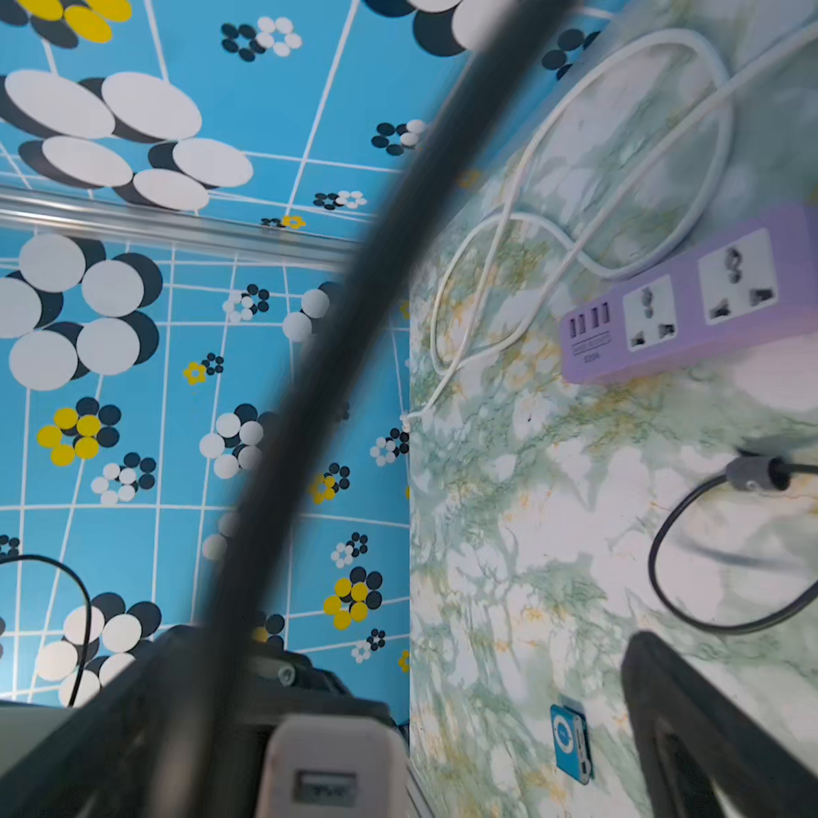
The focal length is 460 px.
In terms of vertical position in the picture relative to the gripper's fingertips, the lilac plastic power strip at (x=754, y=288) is further up.
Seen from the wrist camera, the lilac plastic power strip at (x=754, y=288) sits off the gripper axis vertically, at 3.7 cm up.
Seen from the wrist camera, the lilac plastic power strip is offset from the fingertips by 16.3 cm to the right.
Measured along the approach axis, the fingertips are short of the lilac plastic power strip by 14.6 cm.
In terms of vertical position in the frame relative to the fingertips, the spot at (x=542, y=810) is further down.
